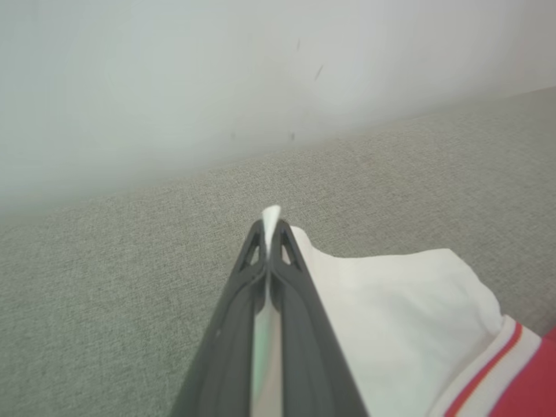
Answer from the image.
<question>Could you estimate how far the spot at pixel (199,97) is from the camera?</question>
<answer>33.1 centimetres</answer>
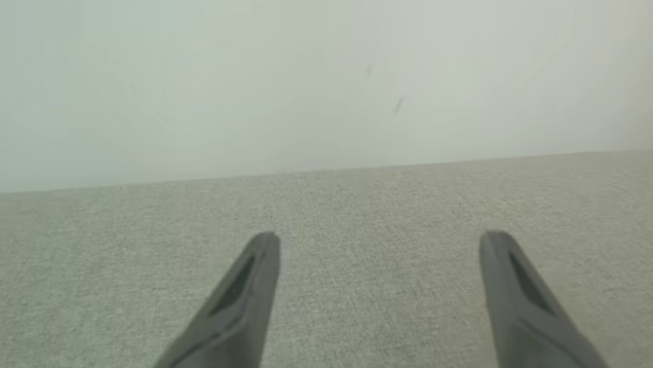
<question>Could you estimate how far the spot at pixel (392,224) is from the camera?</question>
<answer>27.4 centimetres</answer>
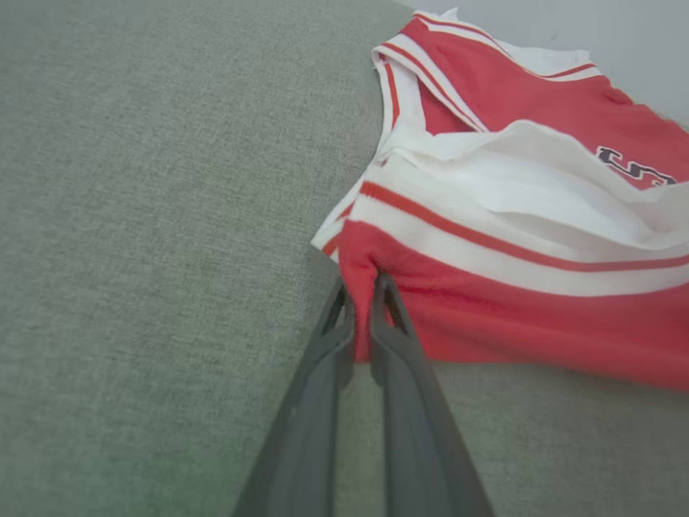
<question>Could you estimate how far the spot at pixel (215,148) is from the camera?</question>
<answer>14.4 centimetres</answer>
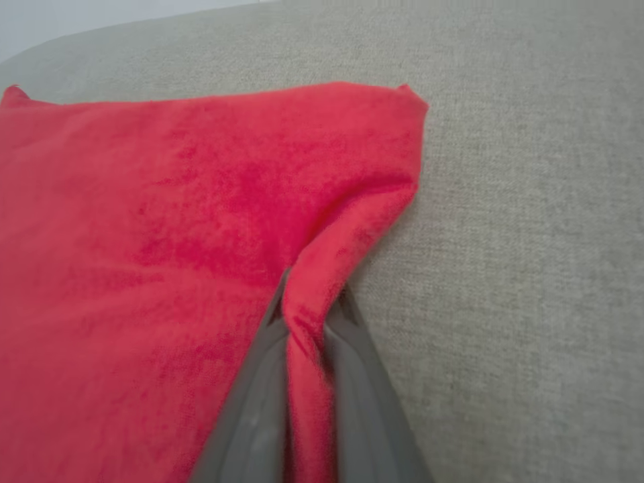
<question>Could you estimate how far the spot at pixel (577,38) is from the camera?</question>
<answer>15.6 centimetres</answer>
